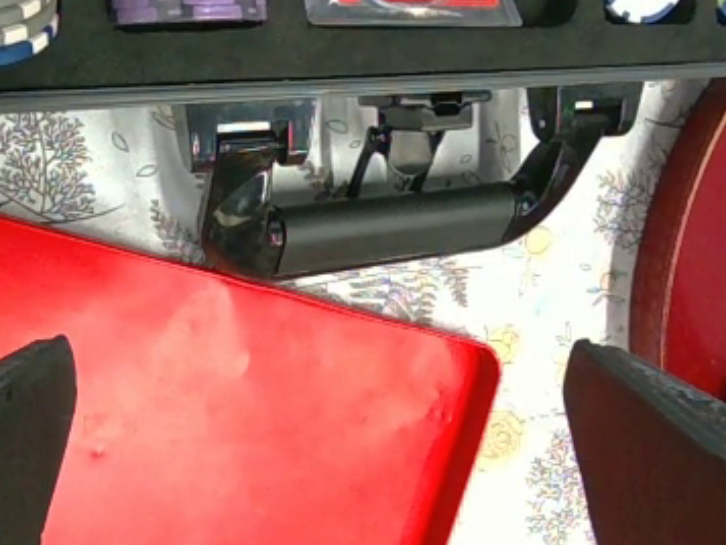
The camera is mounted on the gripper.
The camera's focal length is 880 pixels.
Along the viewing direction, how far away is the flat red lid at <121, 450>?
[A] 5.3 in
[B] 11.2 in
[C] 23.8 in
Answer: B
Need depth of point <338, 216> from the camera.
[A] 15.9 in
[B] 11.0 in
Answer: B
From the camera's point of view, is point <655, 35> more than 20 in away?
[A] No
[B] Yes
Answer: A
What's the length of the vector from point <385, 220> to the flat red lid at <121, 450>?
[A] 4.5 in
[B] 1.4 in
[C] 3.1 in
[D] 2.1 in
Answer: A
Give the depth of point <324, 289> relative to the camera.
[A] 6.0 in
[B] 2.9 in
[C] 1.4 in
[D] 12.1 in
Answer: D
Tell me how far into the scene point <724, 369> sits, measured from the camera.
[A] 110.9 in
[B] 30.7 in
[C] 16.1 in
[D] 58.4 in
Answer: C
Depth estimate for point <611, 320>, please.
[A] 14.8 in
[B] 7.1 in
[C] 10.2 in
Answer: A
